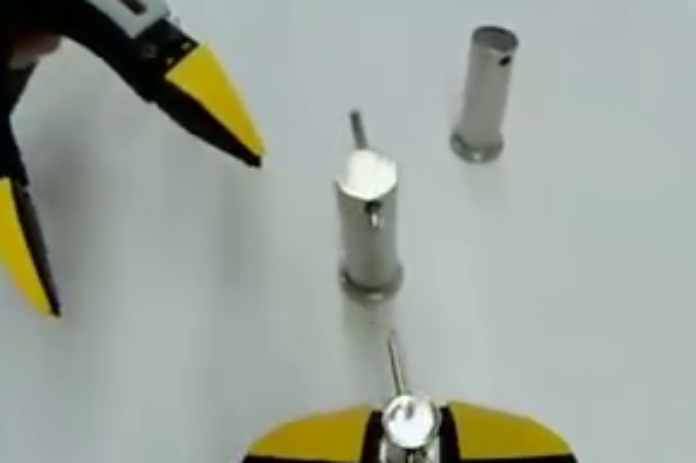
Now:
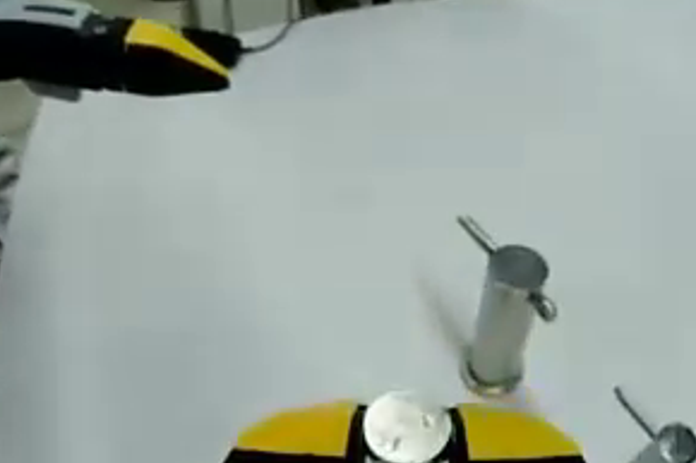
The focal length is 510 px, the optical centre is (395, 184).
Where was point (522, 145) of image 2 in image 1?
[525, 62]
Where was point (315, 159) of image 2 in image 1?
[314, 35]
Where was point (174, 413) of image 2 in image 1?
[100, 235]
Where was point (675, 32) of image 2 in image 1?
out of view
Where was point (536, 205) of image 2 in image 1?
[507, 125]
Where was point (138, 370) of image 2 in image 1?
[89, 194]
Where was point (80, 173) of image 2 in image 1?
hidden
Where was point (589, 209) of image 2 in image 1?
[562, 145]
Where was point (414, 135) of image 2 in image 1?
[419, 30]
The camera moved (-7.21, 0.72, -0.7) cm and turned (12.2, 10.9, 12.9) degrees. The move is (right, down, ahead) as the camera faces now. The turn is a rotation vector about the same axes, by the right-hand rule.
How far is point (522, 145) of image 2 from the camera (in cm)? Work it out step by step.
In image 1: (525, 62)
Lens distortion: small
Corrected for the turn = (525, 62) rotated by (-12.2, -10.9, -12.9) degrees = (407, 160)
Shift in x = 407 - 522 = -115 px
Pixels from centre = 407 - 395 = 12 px
Depth = (focal length * move right - pixels from centre * move ahead) / shift = (510 * (-7.21) - 12 * (-0.7)) / (-115) = (-3677.1 - (-8.4)) / (-115) = -3668.7 / (-115) = 31.9 cm
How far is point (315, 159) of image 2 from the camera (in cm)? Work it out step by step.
In image 1: (314, 35)
Lens distortion: small
Corrected for the turn = (314, 35) rotated by (-12.2, -10.9, -12.9) degrees = (195, 175)
Shift in x = 195 - 315 = -120 px
Pixels from centre = 195 - 395 = -200 px
Depth = (focal length * move right - pixels from centre * move ahead) / shift = (510 * (-7.21) - (-200) * (-0.7)) / (-120) = (-3677.1 - 140) / (-120) = -3817.1 / (-120) = 31.8 cm
